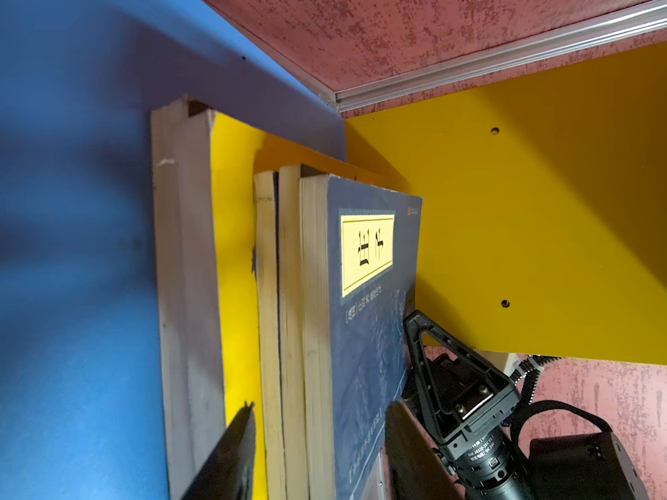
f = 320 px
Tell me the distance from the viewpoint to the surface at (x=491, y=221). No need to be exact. 263 millimeters.
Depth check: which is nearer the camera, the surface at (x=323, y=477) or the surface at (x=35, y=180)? The surface at (x=35, y=180).
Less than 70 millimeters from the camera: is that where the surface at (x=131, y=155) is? No.
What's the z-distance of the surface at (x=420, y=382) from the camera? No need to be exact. 245 millimeters.
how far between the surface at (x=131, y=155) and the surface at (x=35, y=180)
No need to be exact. 31 millimeters.
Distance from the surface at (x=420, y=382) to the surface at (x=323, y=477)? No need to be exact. 142 millimeters.
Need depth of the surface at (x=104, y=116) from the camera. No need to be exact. 104 millimeters.
